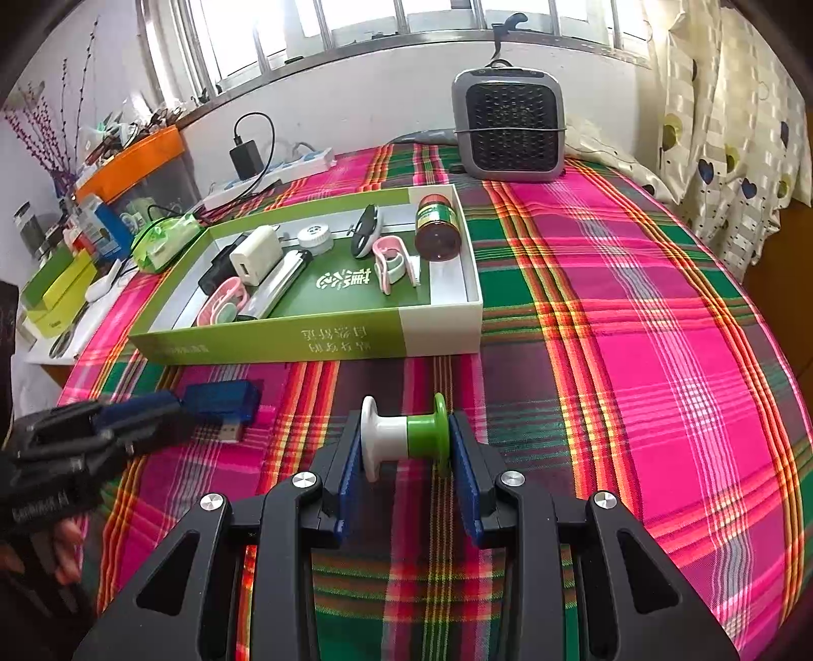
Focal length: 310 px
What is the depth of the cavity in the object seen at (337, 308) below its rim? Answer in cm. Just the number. 4
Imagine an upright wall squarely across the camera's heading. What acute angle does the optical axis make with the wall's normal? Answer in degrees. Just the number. 46
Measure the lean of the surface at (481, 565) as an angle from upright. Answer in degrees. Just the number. 90
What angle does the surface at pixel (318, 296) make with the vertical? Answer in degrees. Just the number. 86
